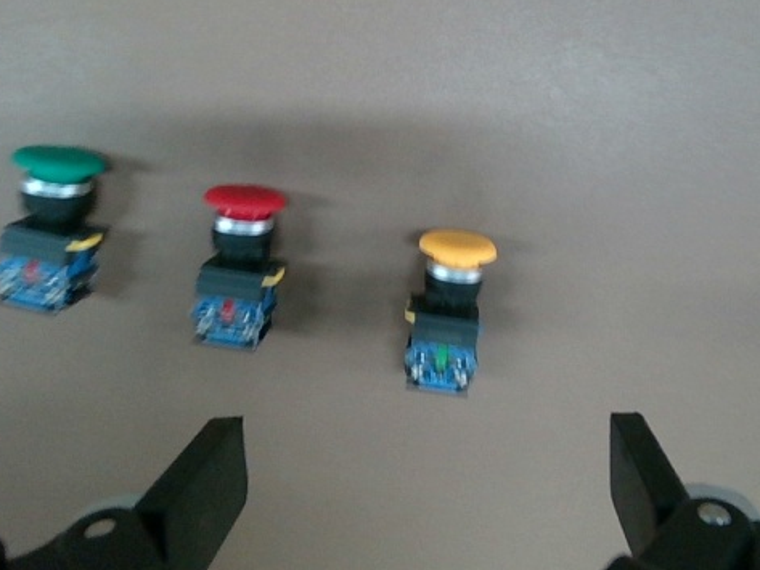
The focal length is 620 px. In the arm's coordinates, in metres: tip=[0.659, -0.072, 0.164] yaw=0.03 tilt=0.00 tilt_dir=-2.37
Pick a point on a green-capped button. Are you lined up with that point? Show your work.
Green-capped button: at (49, 164)
Going straight down, the gripper lands at: (444, 283)
Gap right in the image ≈ -0.189 m
Gap up in the image ≈ 0.063 m
Image right, in the arm's axes = (cos(yaw), sin(yaw)) = (cos(0.03), sin(0.03)) = (1.000, 0.030)
Image up, in the arm's axes = (-sin(yaw), cos(yaw)) = (-0.030, 1.000)
Move = gap right * image right + gap up * image up = -0.189 * (1.000, 0.030) + 0.063 * (-0.030, 1.000) = (-0.191, 0.057) m
New position = tip + move = (0.659, -0.072) + (-0.191, 0.057) = (0.468, -0.015) m
Length of the move = sqrt((-0.191)^2 + 0.057^2) = 0.199 m
Lined up (within 0.02 m)? 0.199 >= 0.02, so no
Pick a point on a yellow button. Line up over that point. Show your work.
Yellow button: at (458, 249)
Going straight down, the gripper lands at: (444, 283)
Gap right in the image ≈ 0.007 m
Gap up in the image ≈ 0.017 m
Image right, in the arm's axes = (cos(yaw), sin(yaw)) = (cos(0.03), sin(0.03)) = (1.000, 0.030)
Image up, in the arm's axes = (-sin(yaw), cos(yaw)) = (-0.030, 1.000)
Move = gap right * image right + gap up * image up = 0.007 * (1.000, 0.030) + 0.017 * (-0.030, 1.000) = (0.006, 0.017) m
New position = tip + move = (0.659, -0.072) + (0.006, 0.017) = (0.665, -0.055) m
Length of the move = sqrt(0.006^2 + 0.017^2) = 0.018 m
Already lined up (within 0.02 m)? 0.018 < 0.02, so yes
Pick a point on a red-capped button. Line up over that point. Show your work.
Red-capped button: at (236, 201)
Going straight down, the gripper lands at: (444, 283)
Gap right in the image ≈ -0.101 m
Gap up in the image ≈ 0.043 m
Image right, in the arm's axes = (cos(yaw), sin(yaw)) = (cos(0.03), sin(0.03)) = (1.000, 0.030)
Image up, in the arm's axes = (-sin(yaw), cos(yaw)) = (-0.030, 1.000)
Move = gap right * image right + gap up * image up = -0.101 * (1.000, 0.030) + 0.043 * (-0.030, 1.000) = (-0.102, 0.040) m
New position = tip + move = (0.659, -0.072) + (-0.102, 0.040) = (0.557, -0.032) m
Length of the move = sqrt((-0.102)^2 + 0.040^2) = 0.110 m
Already lined up (within 0.02 m)? 0.110 >= 0.02, so no
